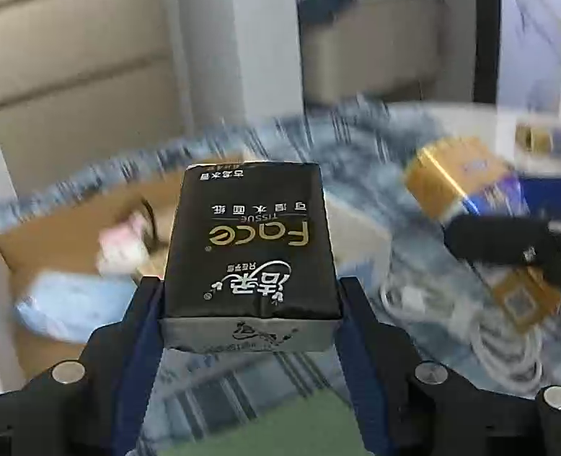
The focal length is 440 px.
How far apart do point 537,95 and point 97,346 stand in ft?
7.017

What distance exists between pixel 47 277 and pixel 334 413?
0.198 meters

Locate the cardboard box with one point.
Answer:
[48,242]

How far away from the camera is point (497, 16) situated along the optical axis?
1.703 meters

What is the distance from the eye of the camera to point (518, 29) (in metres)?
1.662

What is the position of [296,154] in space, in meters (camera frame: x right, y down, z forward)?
(0.017, -0.074, 0.446)

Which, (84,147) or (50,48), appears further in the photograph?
(84,147)

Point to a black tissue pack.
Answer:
(250, 255)

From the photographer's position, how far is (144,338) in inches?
3.67

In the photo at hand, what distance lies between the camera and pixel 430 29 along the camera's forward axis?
173.2 cm

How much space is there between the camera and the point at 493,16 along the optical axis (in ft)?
5.638

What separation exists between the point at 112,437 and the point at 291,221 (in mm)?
81

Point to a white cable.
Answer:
(496, 336)

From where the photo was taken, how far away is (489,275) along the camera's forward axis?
6.32 inches

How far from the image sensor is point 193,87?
169.7 centimetres

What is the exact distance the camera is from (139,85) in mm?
1104

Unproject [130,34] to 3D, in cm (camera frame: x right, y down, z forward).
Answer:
(-38.8, -49.8, 102.7)

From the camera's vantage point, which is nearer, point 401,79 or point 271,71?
point 271,71

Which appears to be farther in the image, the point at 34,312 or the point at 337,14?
the point at 337,14

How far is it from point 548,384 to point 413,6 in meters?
1.767
